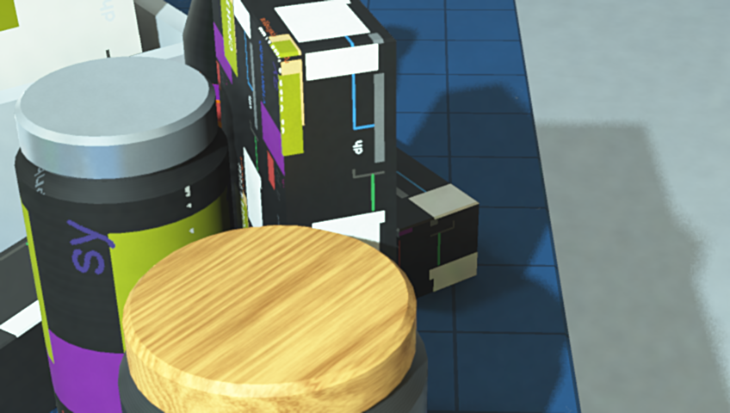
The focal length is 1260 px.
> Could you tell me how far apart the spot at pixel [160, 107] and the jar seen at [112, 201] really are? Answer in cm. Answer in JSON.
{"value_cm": 3.3}
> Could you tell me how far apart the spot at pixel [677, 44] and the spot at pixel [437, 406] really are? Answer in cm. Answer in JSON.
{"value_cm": 215.0}
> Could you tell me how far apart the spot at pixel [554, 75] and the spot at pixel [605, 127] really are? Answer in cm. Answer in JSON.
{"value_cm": 22.9}
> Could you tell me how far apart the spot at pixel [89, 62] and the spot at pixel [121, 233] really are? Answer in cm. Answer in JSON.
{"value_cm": 6.8}
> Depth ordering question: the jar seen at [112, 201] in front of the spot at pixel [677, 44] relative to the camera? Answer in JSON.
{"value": true}
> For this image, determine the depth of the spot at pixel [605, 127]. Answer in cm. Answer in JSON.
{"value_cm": 220.0}
